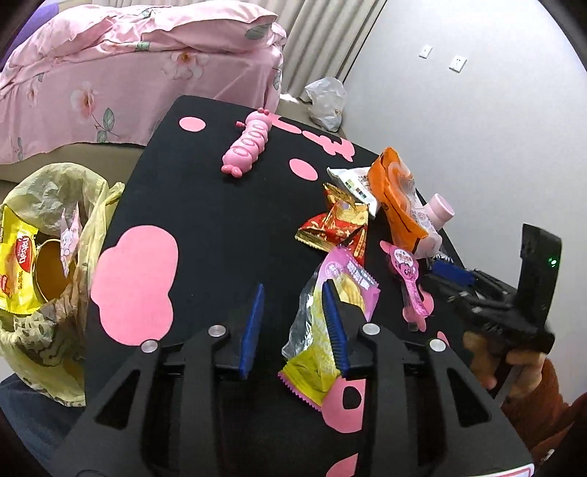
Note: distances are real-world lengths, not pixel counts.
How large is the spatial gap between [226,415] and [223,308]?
2.84 inches

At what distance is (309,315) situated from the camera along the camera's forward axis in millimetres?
138

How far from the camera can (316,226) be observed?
210mm

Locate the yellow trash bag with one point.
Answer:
[55, 231]

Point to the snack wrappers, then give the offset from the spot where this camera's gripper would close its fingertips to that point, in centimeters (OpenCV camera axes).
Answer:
(338,224), offset (4.5, -4.5, 8.4)

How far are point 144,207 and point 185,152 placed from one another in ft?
0.301

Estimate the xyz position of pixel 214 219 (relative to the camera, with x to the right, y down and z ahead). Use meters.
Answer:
(-0.064, -0.013, 0.183)

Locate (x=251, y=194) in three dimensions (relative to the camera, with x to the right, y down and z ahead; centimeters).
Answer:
(-4.0, -4.0, 22.1)

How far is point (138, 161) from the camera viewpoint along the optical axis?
0.611 ft

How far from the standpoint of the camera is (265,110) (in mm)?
284

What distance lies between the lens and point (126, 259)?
0.126 m

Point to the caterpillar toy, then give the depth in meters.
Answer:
(250, 147), 0.234 meters

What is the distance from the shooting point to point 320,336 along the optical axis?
124 millimetres

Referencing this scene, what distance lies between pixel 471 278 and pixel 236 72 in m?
0.536

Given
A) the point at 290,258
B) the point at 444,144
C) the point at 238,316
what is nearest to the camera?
the point at 238,316

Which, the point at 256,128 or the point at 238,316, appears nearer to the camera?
the point at 238,316

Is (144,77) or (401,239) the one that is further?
(144,77)

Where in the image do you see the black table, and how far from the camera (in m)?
(220,220), 0.185 m

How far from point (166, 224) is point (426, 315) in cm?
28.3

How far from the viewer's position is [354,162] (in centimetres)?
39.2

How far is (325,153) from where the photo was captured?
1.181 feet
